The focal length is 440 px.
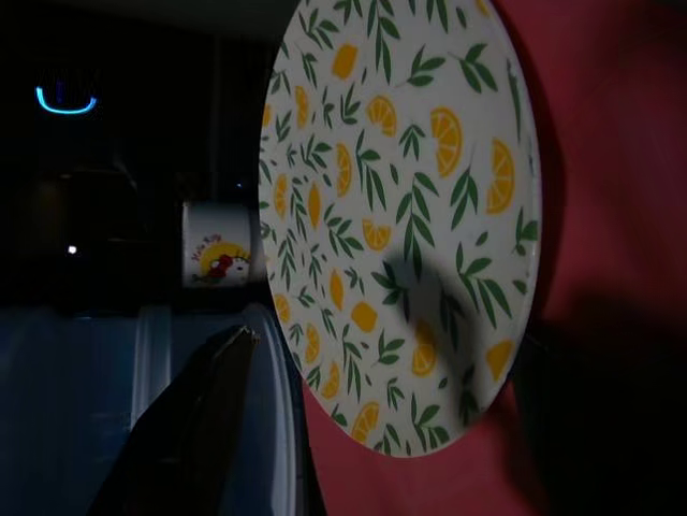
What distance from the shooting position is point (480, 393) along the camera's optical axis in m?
0.109

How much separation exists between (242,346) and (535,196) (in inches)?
2.67

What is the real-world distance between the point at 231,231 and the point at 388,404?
0.979ft

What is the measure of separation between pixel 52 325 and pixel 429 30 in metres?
0.383

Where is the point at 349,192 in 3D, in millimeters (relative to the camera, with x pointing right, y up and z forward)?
(-1, 25, 166)

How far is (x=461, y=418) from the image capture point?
118 mm

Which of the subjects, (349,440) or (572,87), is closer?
(572,87)

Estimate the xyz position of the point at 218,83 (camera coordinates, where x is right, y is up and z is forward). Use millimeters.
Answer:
(-143, 186, 461)

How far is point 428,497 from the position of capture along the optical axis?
0.146 meters

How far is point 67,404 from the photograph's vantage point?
1.091ft

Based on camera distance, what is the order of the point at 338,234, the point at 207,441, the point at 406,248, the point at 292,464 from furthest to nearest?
the point at 292,464, the point at 338,234, the point at 406,248, the point at 207,441

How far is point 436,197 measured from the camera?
12.4 centimetres

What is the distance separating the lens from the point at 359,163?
0.518 ft

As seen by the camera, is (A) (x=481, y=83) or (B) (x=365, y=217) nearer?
(A) (x=481, y=83)

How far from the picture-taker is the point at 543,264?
0.099m

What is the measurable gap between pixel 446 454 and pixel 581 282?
0.076m

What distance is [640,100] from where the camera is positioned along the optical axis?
0.076m

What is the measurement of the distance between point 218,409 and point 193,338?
0.316m

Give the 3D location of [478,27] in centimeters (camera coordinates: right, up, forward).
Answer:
(2.9, 5.2, 9.7)

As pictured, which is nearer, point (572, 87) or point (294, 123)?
point (572, 87)

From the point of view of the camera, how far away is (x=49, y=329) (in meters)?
0.354

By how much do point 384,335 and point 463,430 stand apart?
48 mm

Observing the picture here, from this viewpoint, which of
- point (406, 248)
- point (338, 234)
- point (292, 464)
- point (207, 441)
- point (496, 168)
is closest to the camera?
point (207, 441)
